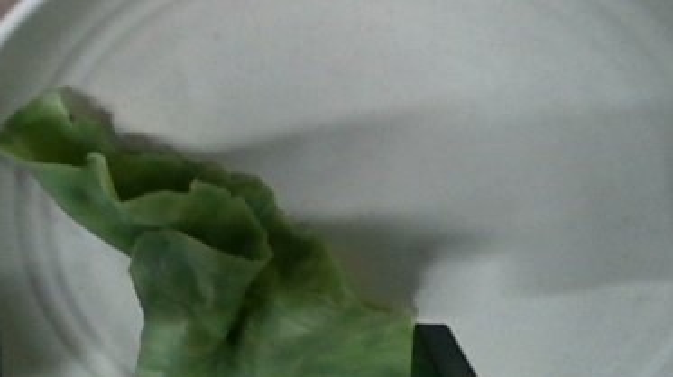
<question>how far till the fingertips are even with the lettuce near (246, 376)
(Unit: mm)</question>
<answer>13mm</answer>
